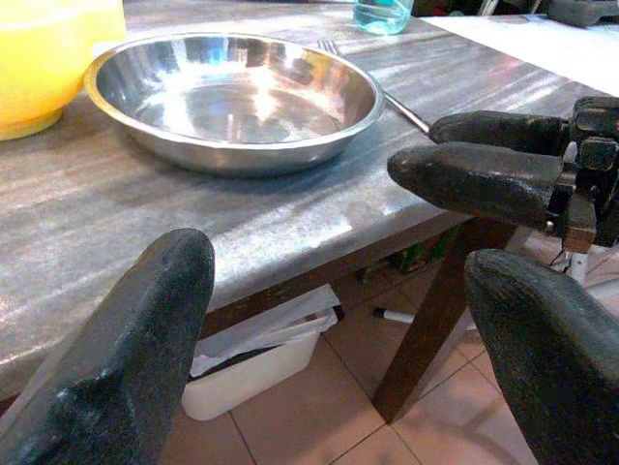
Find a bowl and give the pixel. (232, 98)
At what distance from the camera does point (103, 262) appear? 15.7 centimetres
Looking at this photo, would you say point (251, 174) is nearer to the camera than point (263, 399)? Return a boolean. true
